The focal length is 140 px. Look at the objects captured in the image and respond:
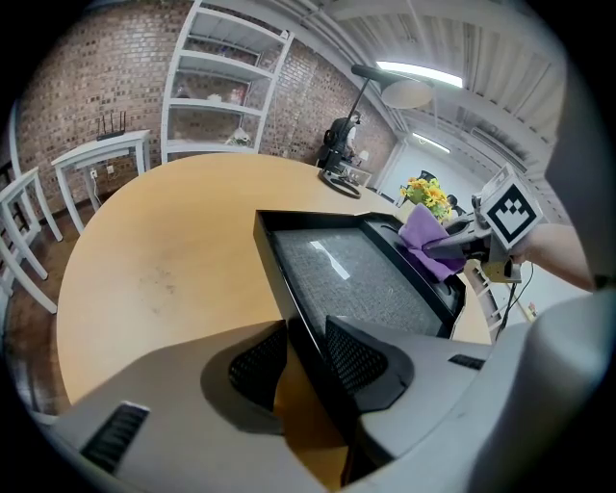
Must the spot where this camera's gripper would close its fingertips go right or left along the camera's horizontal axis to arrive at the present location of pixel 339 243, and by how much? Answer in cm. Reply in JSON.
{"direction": "right", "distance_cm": 3.7}

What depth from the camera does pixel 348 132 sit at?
77.45 inches

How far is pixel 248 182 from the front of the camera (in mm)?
306

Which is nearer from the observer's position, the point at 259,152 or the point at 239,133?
the point at 239,133

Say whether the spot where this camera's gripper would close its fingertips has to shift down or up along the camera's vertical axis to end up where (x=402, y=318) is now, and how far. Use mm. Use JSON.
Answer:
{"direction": "down", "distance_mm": 32}

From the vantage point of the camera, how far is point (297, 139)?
2.22 metres

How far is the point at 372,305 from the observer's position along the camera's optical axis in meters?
0.14

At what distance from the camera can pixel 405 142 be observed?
3900mm

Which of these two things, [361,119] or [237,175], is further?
[361,119]

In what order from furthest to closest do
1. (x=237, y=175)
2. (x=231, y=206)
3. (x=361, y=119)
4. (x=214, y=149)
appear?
(x=361, y=119)
(x=214, y=149)
(x=237, y=175)
(x=231, y=206)

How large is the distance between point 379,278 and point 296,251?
0.11 metres

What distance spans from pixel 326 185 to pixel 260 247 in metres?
0.40

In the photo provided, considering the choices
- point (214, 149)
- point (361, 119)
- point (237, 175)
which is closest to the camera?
point (237, 175)

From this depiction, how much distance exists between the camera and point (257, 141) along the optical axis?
53.70 inches

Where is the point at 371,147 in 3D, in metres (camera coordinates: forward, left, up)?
(3.598, -1.854, 2.821)

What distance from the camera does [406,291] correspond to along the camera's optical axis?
0.17 meters

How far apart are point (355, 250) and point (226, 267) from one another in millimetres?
163

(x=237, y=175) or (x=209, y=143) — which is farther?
(x=209, y=143)

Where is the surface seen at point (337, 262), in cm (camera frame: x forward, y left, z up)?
(17.0, -3.6, -2.1)

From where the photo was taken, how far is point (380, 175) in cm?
502.6

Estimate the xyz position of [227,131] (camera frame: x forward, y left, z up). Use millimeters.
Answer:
(1468, 1031, 1467)

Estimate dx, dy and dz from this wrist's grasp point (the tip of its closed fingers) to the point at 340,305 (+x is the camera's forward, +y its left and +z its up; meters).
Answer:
(0.026, -0.025, -0.007)

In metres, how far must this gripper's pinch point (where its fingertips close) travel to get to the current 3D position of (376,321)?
0.07

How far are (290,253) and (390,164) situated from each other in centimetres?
618.9

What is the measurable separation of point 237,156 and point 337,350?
1.969ft

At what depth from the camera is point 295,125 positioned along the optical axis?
6.612 ft

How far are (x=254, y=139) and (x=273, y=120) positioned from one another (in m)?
0.79
